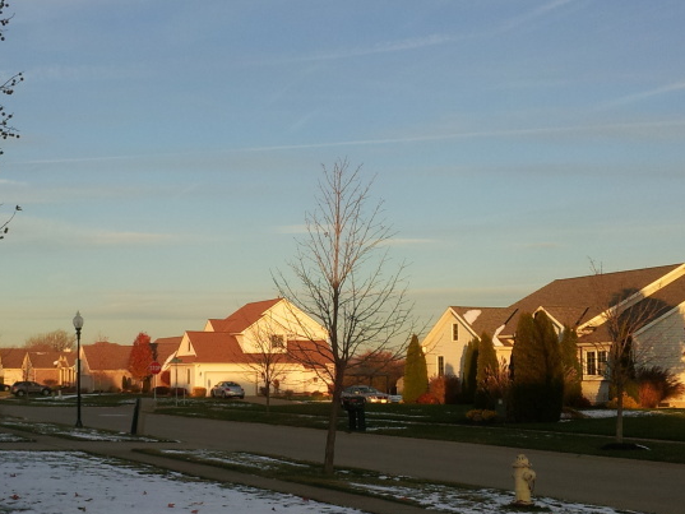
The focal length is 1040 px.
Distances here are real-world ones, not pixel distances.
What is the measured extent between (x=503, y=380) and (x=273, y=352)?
2847 centimetres

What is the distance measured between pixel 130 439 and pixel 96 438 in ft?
3.39

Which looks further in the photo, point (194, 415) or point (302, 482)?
point (194, 415)

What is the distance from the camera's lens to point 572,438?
3252 cm

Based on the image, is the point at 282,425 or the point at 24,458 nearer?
the point at 24,458

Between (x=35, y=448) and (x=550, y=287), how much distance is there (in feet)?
138

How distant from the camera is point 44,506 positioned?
1411 centimetres

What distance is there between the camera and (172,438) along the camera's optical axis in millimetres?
32533

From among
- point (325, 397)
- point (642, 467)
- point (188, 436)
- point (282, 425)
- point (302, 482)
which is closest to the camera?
point (302, 482)

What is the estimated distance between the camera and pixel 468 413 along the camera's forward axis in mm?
41316

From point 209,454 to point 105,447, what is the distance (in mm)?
3125

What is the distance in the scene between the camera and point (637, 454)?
89.9 feet

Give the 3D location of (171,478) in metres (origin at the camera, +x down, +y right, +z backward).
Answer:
(4.16, -3.19, -19.10)

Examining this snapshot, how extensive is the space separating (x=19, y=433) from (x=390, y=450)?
38.2 ft

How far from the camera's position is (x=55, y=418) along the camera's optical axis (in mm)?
43253

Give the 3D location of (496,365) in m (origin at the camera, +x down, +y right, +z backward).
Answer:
(4.86, 6.79, -47.18)

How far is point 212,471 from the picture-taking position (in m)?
20.9

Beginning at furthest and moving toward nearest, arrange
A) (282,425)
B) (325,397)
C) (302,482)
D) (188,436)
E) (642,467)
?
(325,397) → (282,425) → (188,436) → (642,467) → (302,482)

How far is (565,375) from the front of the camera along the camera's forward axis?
4798 centimetres

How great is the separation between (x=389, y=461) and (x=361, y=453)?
7.34 ft

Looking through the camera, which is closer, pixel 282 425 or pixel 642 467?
pixel 642 467

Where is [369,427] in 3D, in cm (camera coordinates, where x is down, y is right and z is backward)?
(639, 99, -3895)

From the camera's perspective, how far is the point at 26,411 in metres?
52.1
